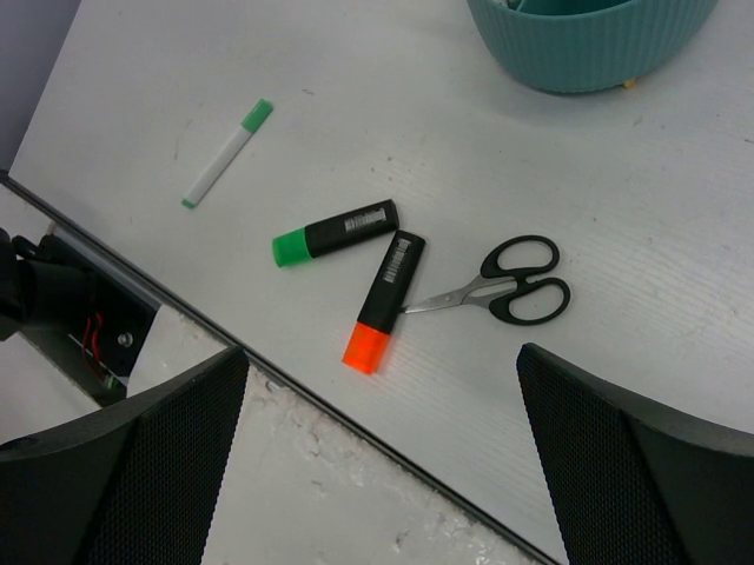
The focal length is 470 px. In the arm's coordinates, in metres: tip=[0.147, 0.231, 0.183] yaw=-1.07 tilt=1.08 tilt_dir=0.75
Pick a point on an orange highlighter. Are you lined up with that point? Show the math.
Orange highlighter: at (381, 311)
Going straight down, the gripper lands at: (494, 353)
Gap right in the picture ≈ -0.075 m
Gap up in the picture ≈ 0.029 m
Picture right, in the arm's axes = (cos(yaw), sin(yaw)) = (cos(-1.07), sin(-1.07)) = (0.480, -0.877)
Picture up, in the arm's axes = (-sin(yaw), cos(yaw)) = (0.877, 0.480)
Move = gap right × picture right + gap up × picture up = -0.075 × (0.480, -0.877) + 0.029 × (0.877, 0.480) = (-0.011, 0.080) m
New position = tip + move = (0.147, 0.231) + (-0.011, 0.080) = (0.136, 0.311) m
Distance to move = √((-0.011)² + 0.080²) = 0.081 m
Lined up (within 0.02 m)? 0.081 ≥ 0.02, so no
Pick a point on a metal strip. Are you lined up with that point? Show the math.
Metal strip: at (273, 371)
Going straight down, the gripper lands at: (494, 353)
Gap right in the picture ≈ -0.176 m
Gap up in the picture ≈ -0.015 m
Picture right, in the arm's axes = (cos(yaw), sin(yaw)) = (cos(-1.07), sin(-1.07)) = (0.480, -0.877)
Picture up, in the arm's axes = (-sin(yaw), cos(yaw)) = (0.877, 0.480)
Move = gap right × picture right + gap up × picture up = -0.176 × (0.480, -0.877) + (-0.015) × (0.877, 0.480) = (-0.098, 0.147) m
New position = tip + move = (0.147, 0.231) + (-0.098, 0.147) = (0.049, 0.378) m
Distance to move = √((-0.098)² + 0.147²) = 0.177 m
Lined up (within 0.02 m)? 0.177 ≥ 0.02, so no
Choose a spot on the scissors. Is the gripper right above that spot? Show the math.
Scissors: at (498, 303)
Going straight down, the gripper lands at: (494, 353)
Gap right in the picture ≈ 0.004 m
Gap up in the picture ≈ 0.033 m
Picture right, in the arm's axes = (cos(yaw), sin(yaw)) = (cos(-1.07), sin(-1.07)) = (0.480, -0.877)
Picture up, in the arm's axes = (-sin(yaw), cos(yaw)) = (0.877, 0.480)
Move = gap right × picture right + gap up × picture up = 0.004 × (0.480, -0.877) + 0.033 × (0.877, 0.480) = (0.031, 0.012) m
New position = tip + move = (0.147, 0.231) + (0.031, 0.012) = (0.178, 0.243) m
Distance to move = √(0.031² + 0.012²) = 0.033 m
Lined up (within 0.02 m)? 0.033 ≥ 0.02, so no
